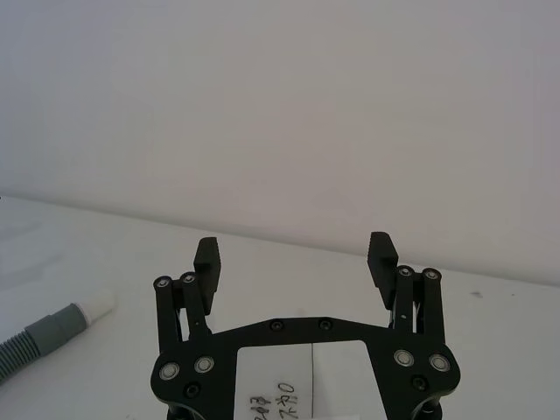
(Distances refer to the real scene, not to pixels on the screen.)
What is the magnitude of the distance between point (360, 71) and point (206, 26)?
0.507ft

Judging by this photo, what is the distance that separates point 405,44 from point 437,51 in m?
0.03

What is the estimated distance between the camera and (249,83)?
350 millimetres

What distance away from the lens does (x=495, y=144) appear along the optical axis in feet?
1.07

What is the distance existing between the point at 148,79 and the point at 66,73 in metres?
0.10

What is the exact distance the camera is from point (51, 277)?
32.8 cm

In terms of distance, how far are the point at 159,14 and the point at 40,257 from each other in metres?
0.28

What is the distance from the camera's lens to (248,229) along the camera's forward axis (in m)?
0.44

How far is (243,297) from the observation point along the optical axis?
313 millimetres

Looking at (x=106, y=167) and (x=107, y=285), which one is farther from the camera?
(x=106, y=167)

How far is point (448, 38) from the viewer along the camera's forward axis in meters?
0.29

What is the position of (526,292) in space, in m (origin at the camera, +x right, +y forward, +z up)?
(0.244, 0.339, -0.083)

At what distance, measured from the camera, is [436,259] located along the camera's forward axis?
0.40 metres

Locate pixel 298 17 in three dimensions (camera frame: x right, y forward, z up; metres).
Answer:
(0.016, 0.310, 0.175)

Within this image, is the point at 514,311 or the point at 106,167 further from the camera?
the point at 106,167

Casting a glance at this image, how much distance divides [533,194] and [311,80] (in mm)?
248

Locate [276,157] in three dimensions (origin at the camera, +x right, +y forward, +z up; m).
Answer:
(-0.006, 0.382, 0.058)

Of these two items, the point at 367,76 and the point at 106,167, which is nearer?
the point at 367,76

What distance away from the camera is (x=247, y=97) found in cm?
35.8

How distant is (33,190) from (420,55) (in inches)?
20.72

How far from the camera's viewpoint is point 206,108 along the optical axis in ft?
1.23
